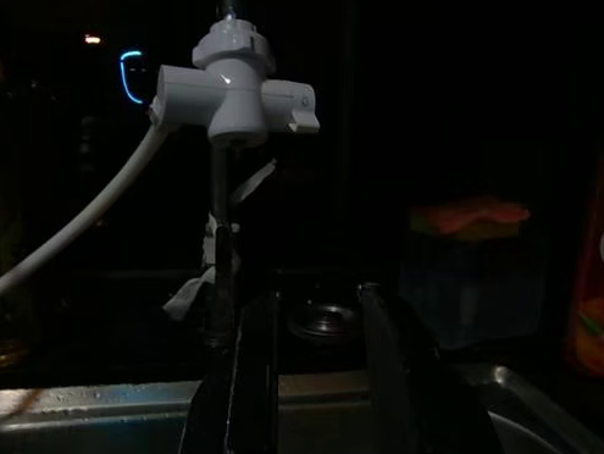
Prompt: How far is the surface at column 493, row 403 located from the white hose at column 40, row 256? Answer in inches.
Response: approx 15.1 in

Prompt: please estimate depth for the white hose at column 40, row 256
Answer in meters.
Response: Its depth is about 0.338 m.

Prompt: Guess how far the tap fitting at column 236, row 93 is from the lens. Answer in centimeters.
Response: The depth is 25.1 cm.

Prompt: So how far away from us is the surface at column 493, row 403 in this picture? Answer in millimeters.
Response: Close to 426 mm.

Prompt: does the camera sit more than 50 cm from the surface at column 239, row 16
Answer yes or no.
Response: No

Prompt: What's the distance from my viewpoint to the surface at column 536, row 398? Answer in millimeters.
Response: Roughly 418 mm from the viewpoint.

